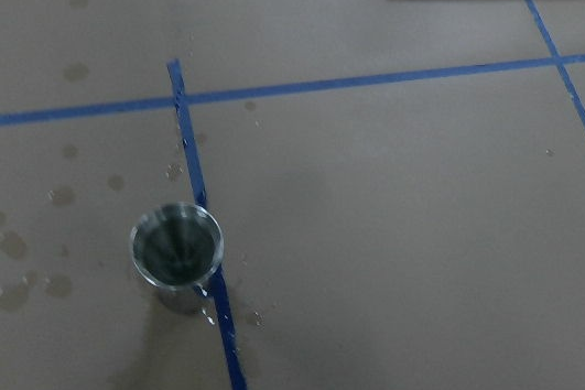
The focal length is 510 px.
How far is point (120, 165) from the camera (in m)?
0.40
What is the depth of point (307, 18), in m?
0.50
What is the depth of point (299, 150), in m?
0.45
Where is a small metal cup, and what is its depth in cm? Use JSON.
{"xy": [177, 239], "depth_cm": 31.1}
